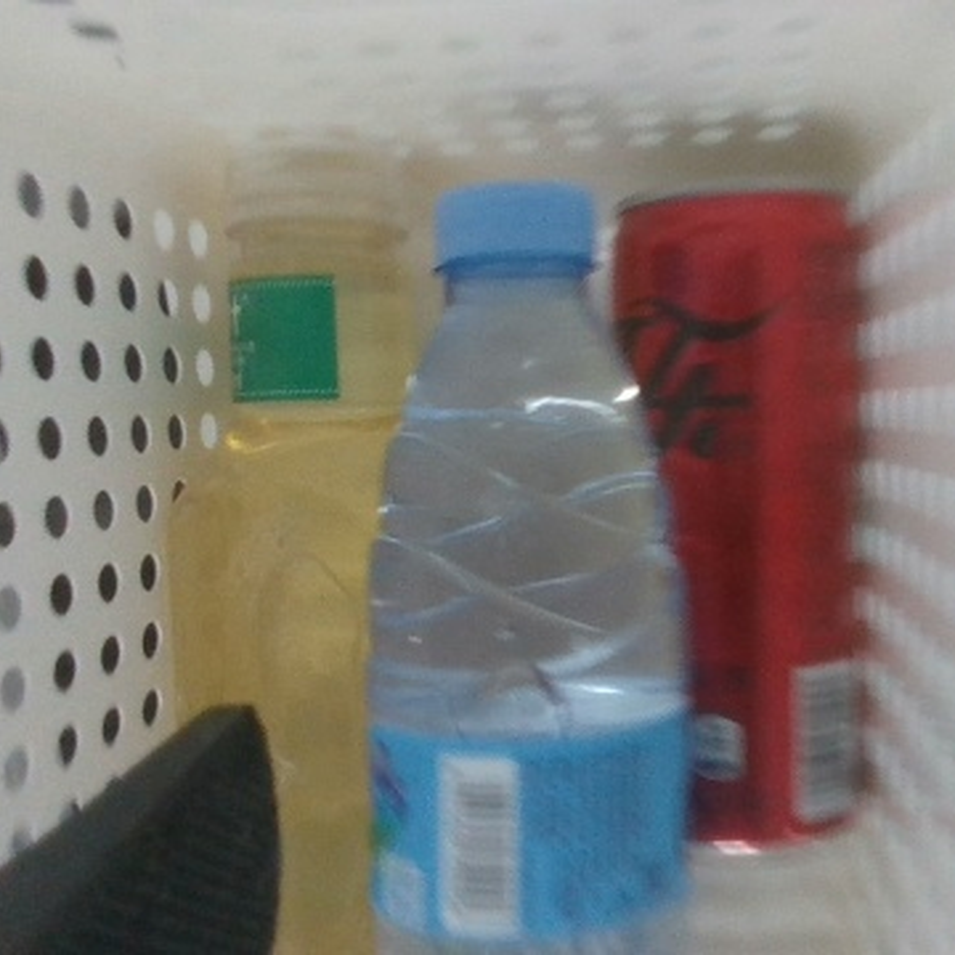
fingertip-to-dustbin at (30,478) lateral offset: left 117mm
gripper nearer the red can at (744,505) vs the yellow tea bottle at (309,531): the red can
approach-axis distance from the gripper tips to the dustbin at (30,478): 119mm
